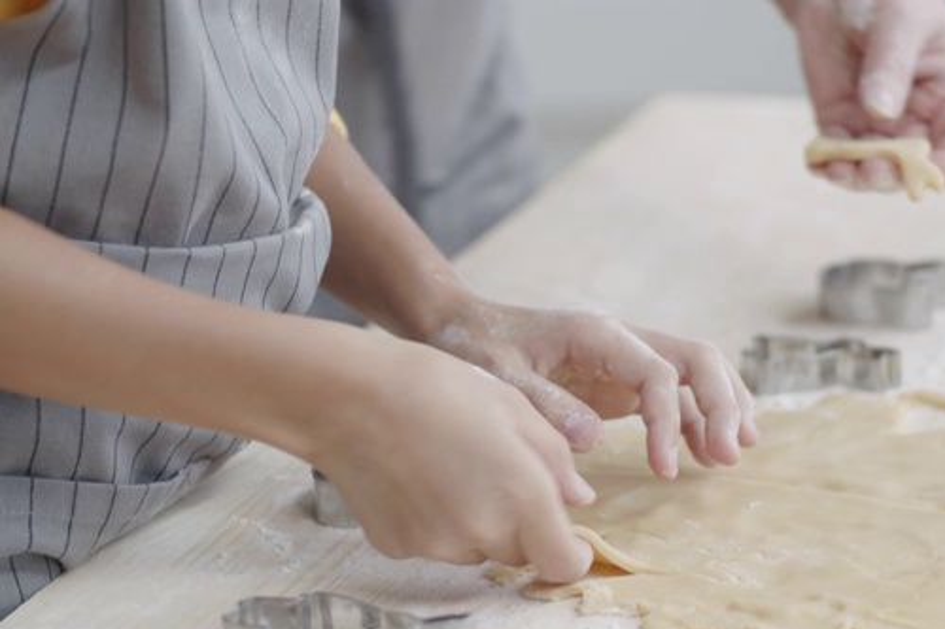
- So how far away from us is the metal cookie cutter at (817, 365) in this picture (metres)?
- Approximately 1.327 metres
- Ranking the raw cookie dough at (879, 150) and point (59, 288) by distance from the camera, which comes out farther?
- The raw cookie dough at (879, 150)
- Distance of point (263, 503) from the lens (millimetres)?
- Approximately 1216 millimetres
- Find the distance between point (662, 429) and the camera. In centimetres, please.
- Approximately 115.4 centimetres
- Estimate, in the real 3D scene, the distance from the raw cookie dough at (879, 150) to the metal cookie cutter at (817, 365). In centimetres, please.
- Approximately 12.1 centimetres
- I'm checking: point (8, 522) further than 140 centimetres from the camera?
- No
